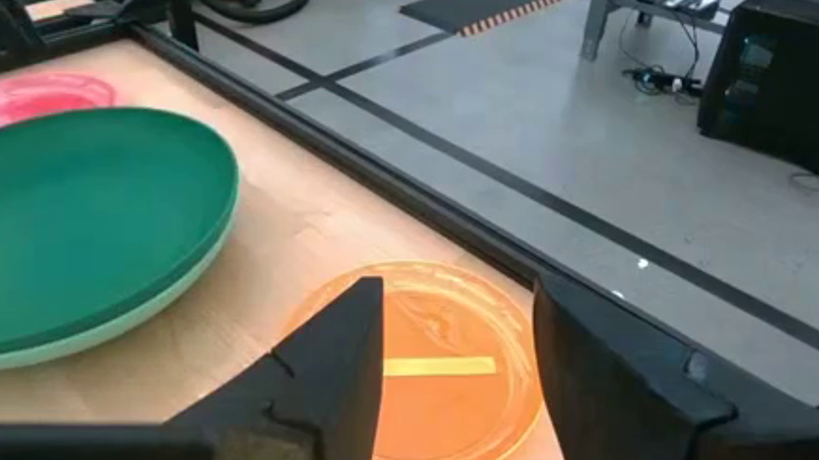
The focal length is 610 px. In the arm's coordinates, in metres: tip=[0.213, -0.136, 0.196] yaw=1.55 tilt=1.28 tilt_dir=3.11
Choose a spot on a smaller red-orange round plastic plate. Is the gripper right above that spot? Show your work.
Smaller red-orange round plastic plate: pixel (459, 414)
Going straight down, the gripper lands: below the image
Gap right in the image ~ 0.031 m
Gap up in the image ~ 0.120 m
Image right, in the arm's axes = (cos(yaw), sin(yaw)) = (cos(1.55), sin(1.55)) = (0.021, 1.000)
Image up, in the arm's axes = (-sin(yaw), cos(yaw)) = (-1.000, 0.021)
Move = gap right * image right + gap up * image up = 0.031 * (0.021, 1.000) + 0.120 * (-1.000, 0.021) = (-0.119, 0.034) m
Goal = tip + move = (0.213, -0.136) + (-0.119, 0.034) = (0.094, -0.102) m
Distance to move = sqrt((-0.119)**2 + 0.034**2) = 0.124 m
Lined up (within 0.02 m)? 0.124 >= 0.02, so no
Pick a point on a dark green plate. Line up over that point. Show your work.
Dark green plate: pixel (12, 250)
Going straight down, the gripper lands: below the image
Gap right in the image ~ -0.268 m
Gap up in the image ~ 0.228 m
Image right, in the arm's axes = (cos(yaw), sin(yaw)) = (cos(1.55), sin(1.55)) = (0.021, 1.000)
Image up, in the arm's axes = (-sin(yaw), cos(yaw)) = (-1.000, 0.021)
Move = gap right * image right + gap up * image up = -0.268 * (0.021, 1.000) + 0.228 * (-1.000, 0.021) = (-0.234, -0.263) m
Goal = tip + move = (0.213, -0.136) + (-0.234, -0.263) = (-0.021, -0.399) m
Distance to move = sqrt((-0.234)**2 + (-0.263)**2) = 0.352 m
Lined up to begin with (within 0.02 m)? 0.352 >= 0.02, so no
